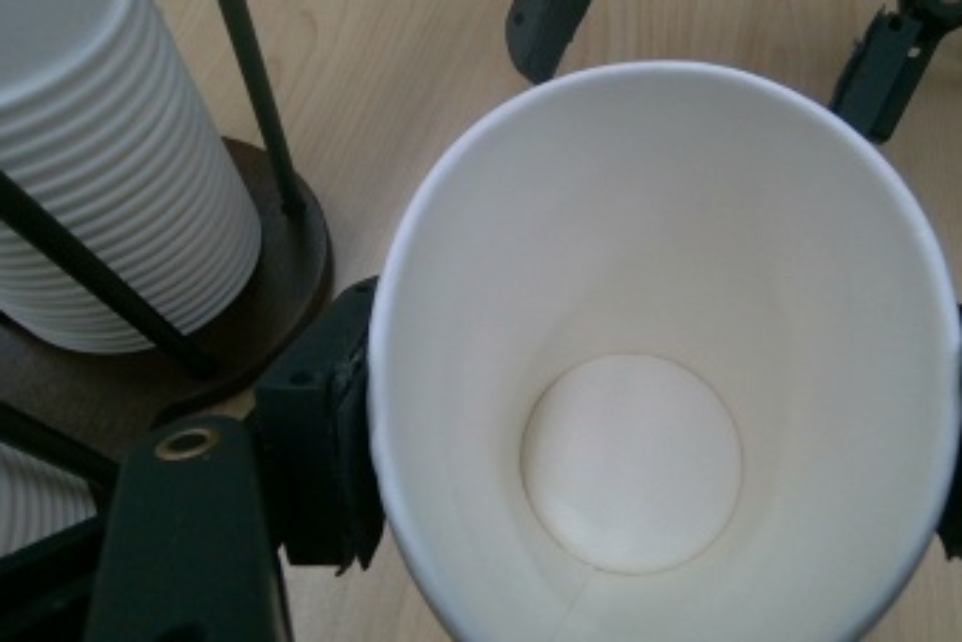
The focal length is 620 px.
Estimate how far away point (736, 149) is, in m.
0.088
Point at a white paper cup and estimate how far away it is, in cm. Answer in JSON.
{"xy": [665, 333], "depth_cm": 11.9}
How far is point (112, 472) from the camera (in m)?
0.154
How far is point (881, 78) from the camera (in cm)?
12.6
